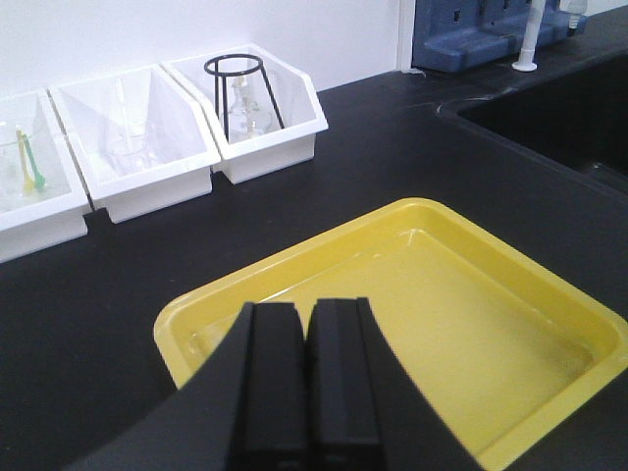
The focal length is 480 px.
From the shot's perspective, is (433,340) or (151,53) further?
(151,53)

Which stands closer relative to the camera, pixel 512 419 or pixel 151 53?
pixel 512 419

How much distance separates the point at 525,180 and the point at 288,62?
44.1 cm

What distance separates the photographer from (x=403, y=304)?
0.461 metres

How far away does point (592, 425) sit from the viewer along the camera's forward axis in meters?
0.357

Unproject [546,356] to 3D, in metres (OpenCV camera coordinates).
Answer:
(0.202, 0.119, 0.405)

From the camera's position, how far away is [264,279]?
1.544ft

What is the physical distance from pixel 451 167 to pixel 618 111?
1.986 feet

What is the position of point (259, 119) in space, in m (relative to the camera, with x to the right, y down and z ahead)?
(-0.065, -0.141, 0.720)

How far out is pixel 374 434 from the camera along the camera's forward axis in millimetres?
73

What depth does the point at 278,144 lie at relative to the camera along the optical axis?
632 millimetres

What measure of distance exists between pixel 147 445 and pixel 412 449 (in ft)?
0.123

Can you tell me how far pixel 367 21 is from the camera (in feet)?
2.903

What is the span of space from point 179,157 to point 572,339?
534mm

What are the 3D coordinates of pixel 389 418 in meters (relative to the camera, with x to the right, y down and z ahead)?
(0.013, 0.032, 0.077)

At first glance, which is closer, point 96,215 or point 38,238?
point 38,238

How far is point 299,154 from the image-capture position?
0.683 m

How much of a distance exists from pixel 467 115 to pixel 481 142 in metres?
0.119

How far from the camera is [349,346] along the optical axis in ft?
0.314

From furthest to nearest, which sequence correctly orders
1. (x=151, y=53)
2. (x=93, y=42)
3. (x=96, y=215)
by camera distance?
(x=151, y=53) > (x=93, y=42) > (x=96, y=215)

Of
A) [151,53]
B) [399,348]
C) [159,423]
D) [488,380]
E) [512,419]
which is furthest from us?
[151,53]

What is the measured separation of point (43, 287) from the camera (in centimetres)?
51.1

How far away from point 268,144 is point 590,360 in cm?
41.6
